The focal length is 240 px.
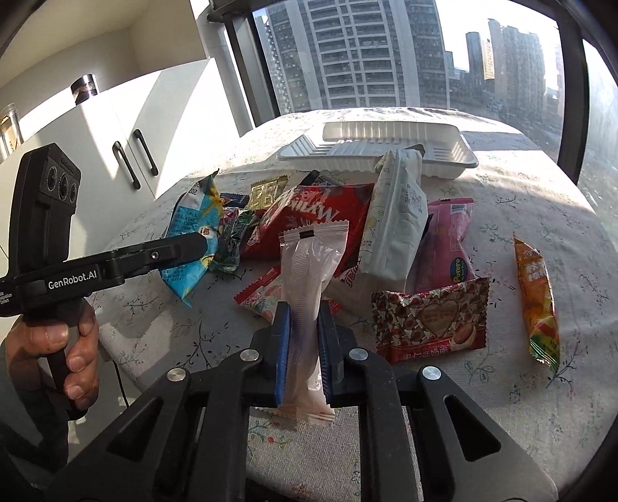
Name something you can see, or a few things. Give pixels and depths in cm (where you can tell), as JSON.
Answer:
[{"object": "red bag", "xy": [321, 216]}, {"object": "pale pink translucent packet", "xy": [309, 278], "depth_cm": 12.5}, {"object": "white plastic tray", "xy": [386, 147]}, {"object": "orange packet", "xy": [537, 301]}, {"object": "heart-print packet", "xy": [433, 321], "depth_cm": 10.8}]

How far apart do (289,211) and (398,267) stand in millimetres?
85

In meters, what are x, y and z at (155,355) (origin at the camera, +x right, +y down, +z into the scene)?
(-0.118, 0.087, 0.153)

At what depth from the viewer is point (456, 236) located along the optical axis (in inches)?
5.75

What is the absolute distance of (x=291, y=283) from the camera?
131 millimetres

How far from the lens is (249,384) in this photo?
6.8 centimetres

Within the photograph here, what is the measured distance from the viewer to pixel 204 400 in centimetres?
6.3

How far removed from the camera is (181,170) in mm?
572

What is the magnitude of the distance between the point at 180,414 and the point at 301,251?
10.5 cm

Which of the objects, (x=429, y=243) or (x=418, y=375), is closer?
(x=418, y=375)

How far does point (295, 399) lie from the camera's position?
0.352 ft

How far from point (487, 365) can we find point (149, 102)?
0.729m

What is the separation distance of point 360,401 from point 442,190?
25.3 centimetres

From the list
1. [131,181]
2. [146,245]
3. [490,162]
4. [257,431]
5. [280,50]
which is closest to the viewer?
[257,431]

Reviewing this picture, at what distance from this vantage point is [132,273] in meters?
0.114

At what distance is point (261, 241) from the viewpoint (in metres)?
0.194

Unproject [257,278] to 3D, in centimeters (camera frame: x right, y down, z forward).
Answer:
(-3.6, 2.5, 19.6)
